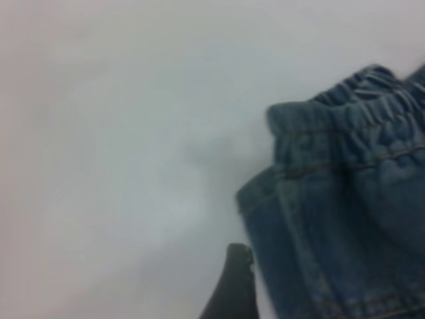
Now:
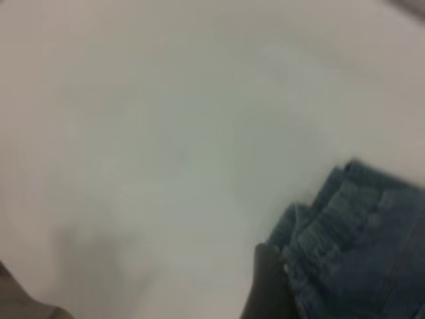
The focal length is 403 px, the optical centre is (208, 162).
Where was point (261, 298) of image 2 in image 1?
on the gripper
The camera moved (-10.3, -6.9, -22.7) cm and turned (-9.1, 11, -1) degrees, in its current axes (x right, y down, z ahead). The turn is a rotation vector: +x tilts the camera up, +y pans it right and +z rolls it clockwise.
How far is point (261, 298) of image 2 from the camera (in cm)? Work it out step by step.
Same point in image 1: it moves with the camera, so can't triangulate
Estimated depth ~ 9.2 cm
